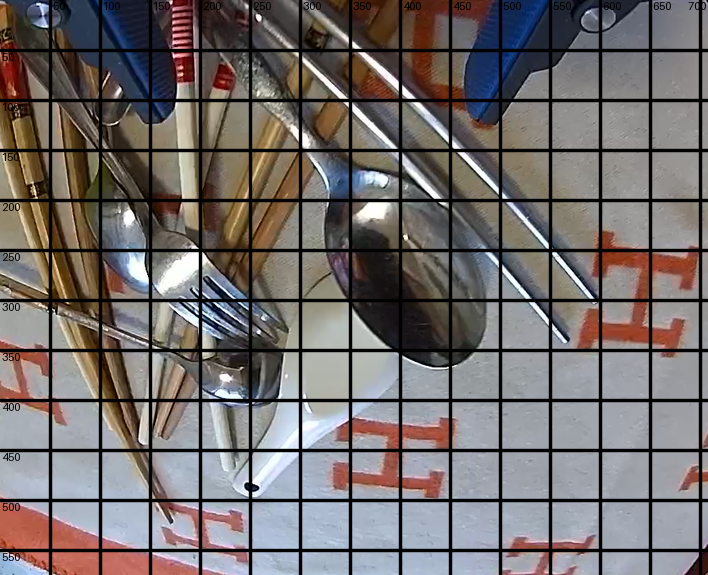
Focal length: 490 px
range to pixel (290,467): 194 mm
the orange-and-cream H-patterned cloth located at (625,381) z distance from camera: 170 mm
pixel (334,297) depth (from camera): 156 mm
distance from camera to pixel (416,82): 137 mm
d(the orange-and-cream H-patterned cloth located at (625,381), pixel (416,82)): 137 mm
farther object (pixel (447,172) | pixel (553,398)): pixel (553,398)
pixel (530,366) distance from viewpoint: 169 mm
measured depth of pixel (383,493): 196 mm
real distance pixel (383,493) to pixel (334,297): 97 mm
